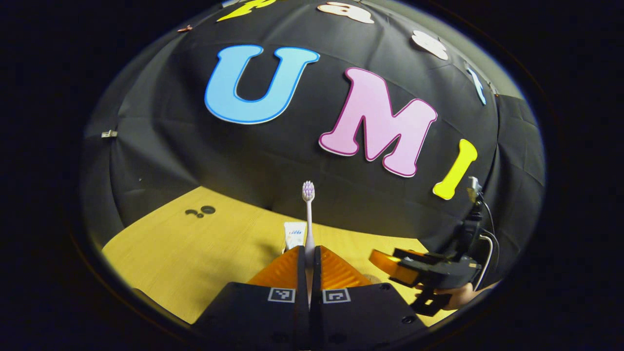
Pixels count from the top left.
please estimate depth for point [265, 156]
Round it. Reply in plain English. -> The estimated depth of point [265, 156] from the camera is 17 inches.
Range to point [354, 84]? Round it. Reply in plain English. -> The depth of point [354, 84] is 14 inches.
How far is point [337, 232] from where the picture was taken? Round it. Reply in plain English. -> In camera coordinates, point [337, 232] has a depth of 22 inches.
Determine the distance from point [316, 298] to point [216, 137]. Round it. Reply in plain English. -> A straight line from point [316, 298] to point [216, 137] would be 20 inches long.
